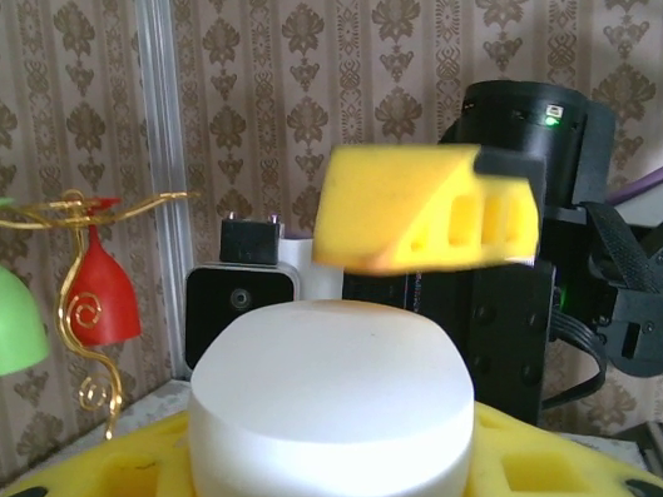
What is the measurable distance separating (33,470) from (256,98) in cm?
60.3

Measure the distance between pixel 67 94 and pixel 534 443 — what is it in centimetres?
75.2

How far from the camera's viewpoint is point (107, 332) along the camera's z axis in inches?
21.83

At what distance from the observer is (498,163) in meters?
0.104

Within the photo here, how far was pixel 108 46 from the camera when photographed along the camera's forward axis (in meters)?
0.731

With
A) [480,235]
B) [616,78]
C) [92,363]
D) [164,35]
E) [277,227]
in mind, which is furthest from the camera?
[164,35]

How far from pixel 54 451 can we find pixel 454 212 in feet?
2.418

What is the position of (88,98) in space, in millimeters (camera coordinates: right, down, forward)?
(-352, -217, 698)

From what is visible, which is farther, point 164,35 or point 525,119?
point 164,35

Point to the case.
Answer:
[334, 413]

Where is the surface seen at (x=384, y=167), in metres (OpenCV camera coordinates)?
(0.011, -0.016, 0.099)

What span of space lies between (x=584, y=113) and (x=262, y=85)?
620 millimetres

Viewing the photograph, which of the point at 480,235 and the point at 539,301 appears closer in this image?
the point at 480,235

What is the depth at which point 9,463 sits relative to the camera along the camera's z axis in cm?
59.0

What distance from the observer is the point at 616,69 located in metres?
0.608

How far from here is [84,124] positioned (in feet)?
2.275

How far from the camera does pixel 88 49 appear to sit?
0.697m

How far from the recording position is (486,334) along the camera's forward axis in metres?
0.153
